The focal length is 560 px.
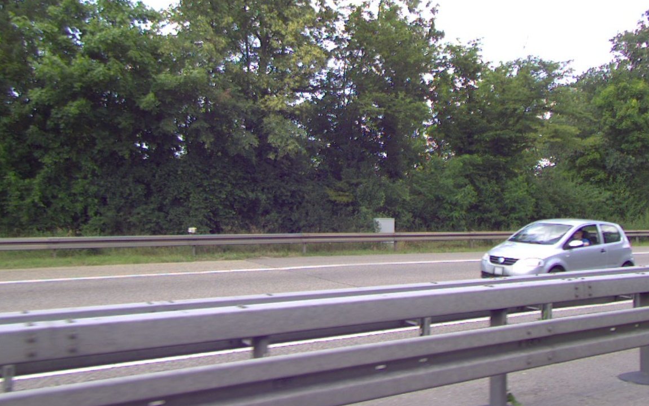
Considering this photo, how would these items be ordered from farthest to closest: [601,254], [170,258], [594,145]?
1. [594,145]
2. [170,258]
3. [601,254]

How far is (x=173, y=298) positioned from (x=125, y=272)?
3.96 metres

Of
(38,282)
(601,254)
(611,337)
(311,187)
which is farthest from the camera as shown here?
(311,187)

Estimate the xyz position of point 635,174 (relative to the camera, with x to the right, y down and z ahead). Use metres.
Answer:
(19.17, -1.71, 35.20)

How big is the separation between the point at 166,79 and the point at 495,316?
15.0m

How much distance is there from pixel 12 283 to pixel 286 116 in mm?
13910

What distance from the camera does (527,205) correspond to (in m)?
29.1

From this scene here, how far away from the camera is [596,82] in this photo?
3730cm

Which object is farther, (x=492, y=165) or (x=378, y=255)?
(x=492, y=165)

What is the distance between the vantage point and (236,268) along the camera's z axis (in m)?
14.7

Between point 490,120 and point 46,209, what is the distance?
22.6 metres

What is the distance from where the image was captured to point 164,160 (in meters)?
19.4

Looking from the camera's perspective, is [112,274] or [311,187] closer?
[112,274]

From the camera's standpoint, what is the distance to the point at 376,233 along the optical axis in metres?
20.9

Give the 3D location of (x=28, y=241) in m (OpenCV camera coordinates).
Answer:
(-7.98, 1.00, 14.67)

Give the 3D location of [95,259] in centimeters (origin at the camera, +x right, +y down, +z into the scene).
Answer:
(-638, 151, 1520)

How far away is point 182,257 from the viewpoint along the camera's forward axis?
16726 millimetres

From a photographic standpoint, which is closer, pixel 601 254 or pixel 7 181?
pixel 601 254

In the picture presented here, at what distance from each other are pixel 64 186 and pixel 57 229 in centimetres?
138

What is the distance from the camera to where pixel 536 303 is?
440 centimetres

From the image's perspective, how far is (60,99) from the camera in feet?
54.3

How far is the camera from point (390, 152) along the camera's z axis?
86.7 ft

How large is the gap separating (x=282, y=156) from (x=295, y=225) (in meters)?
2.66
